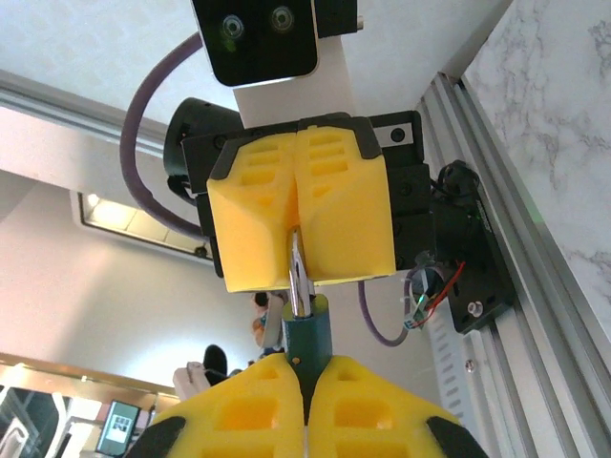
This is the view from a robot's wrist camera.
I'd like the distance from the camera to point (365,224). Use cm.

It's 9.3 centimeters away.

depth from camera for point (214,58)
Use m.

I'd say 0.139 meters.

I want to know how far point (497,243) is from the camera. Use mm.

It's 348 millimeters away.

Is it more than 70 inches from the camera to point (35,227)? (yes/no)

yes

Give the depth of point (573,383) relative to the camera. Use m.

Depth: 0.242 meters.

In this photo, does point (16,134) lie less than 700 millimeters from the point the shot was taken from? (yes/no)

no

